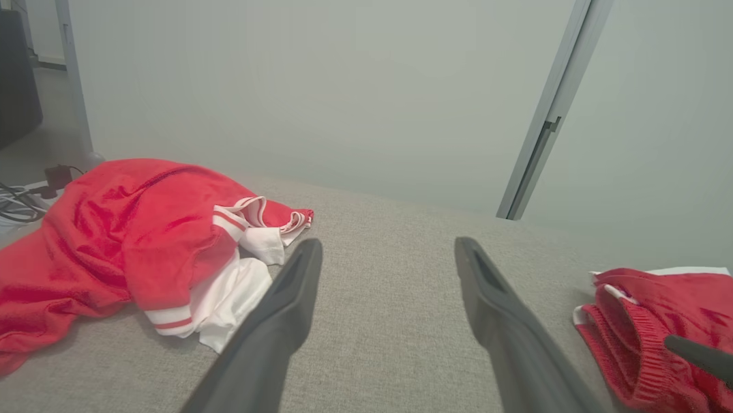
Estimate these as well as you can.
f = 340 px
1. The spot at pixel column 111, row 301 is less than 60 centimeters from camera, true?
Yes.
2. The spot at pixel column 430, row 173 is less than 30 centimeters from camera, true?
No.
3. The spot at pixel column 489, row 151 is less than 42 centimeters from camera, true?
No.
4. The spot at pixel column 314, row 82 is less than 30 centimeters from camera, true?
No.
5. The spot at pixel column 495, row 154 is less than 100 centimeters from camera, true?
Yes.
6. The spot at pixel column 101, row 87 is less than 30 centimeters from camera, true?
No.
